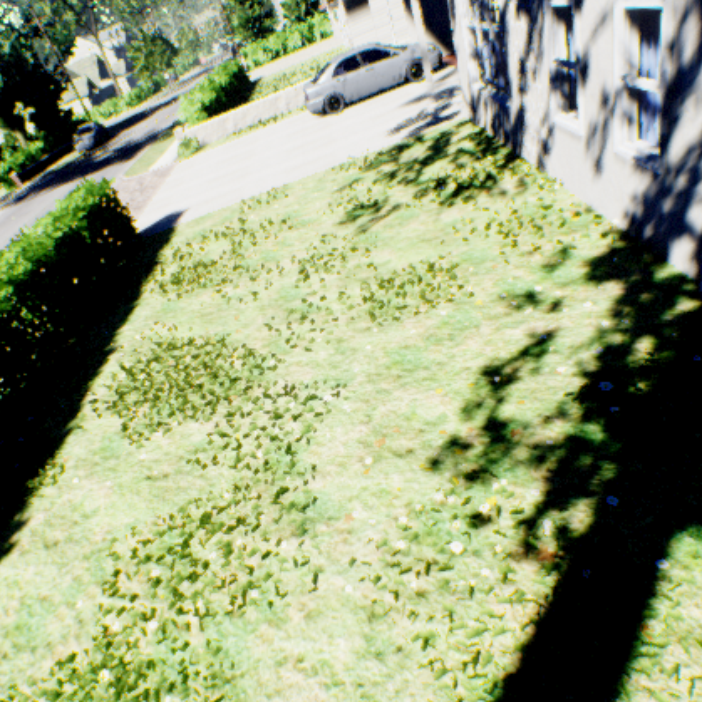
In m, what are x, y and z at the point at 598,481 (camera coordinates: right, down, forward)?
(1.94, 1.04, 4.33)

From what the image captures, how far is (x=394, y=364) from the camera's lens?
6.45 metres

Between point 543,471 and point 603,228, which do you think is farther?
point 603,228

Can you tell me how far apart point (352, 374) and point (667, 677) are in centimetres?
420

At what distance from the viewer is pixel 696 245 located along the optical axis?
19.4 feet

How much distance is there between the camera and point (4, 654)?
4.45 metres

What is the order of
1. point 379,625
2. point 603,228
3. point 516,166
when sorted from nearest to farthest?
point 379,625
point 603,228
point 516,166

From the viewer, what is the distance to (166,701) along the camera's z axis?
363 cm

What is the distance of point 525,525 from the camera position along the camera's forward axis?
164 inches

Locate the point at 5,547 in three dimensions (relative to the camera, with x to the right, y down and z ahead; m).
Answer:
(-4.00, 2.27, 5.70)

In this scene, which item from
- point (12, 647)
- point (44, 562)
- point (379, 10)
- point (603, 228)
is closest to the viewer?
point (12, 647)

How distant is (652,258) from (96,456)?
7.25m

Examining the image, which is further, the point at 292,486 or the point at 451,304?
the point at 451,304

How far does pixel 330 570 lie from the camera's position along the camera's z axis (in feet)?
14.1

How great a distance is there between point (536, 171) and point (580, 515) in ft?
24.3

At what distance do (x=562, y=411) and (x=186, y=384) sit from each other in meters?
4.89

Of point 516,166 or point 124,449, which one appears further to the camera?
point 516,166

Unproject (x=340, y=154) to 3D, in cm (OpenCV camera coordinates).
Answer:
(-34, -533, 1536)

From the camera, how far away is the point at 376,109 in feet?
61.4

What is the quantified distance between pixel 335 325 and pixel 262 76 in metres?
42.5

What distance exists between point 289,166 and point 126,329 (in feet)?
27.4

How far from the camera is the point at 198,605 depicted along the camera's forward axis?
4.34m

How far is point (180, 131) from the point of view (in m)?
24.7
